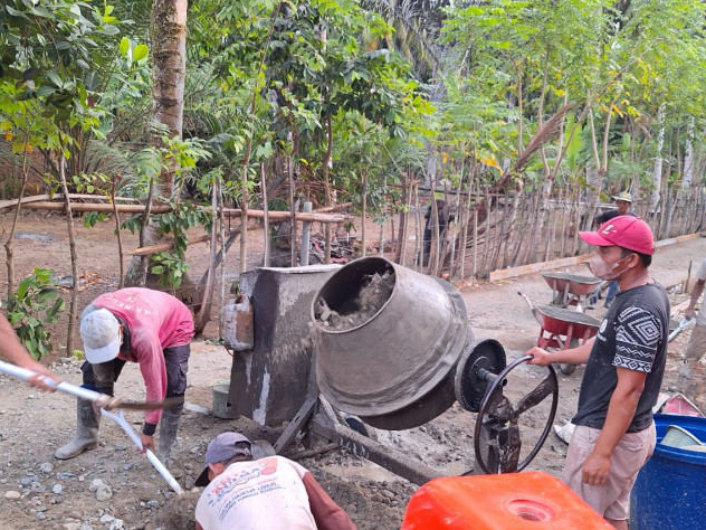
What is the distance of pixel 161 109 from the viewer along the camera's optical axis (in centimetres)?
595

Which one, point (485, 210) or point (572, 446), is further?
point (485, 210)

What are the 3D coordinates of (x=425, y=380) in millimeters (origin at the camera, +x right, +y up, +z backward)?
(340, -546, -2862)

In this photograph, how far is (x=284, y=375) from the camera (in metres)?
3.78

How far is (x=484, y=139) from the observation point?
991cm

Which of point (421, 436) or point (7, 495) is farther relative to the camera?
point (421, 436)

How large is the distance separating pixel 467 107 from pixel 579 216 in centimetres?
478

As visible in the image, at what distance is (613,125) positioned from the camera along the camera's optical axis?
2012 cm

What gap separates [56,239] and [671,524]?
459 inches

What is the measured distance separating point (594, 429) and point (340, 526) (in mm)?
1136

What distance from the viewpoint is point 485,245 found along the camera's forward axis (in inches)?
416

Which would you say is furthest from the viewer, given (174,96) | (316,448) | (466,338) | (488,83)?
(488,83)

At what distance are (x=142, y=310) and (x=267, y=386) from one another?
89 cm

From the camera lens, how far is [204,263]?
1080cm

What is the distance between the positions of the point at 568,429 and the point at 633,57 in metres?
9.21

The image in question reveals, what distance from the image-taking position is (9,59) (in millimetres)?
3599

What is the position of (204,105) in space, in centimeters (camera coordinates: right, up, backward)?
(-196, 211, -807)

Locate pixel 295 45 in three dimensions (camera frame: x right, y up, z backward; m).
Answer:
(-0.62, 2.37, -6.57)

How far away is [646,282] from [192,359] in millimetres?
4421

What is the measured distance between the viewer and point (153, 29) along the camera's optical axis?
19.1ft

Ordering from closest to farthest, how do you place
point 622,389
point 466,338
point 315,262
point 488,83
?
point 622,389, point 466,338, point 315,262, point 488,83

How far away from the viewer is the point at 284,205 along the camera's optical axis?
7.99 meters

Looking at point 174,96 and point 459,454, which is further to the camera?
point 174,96
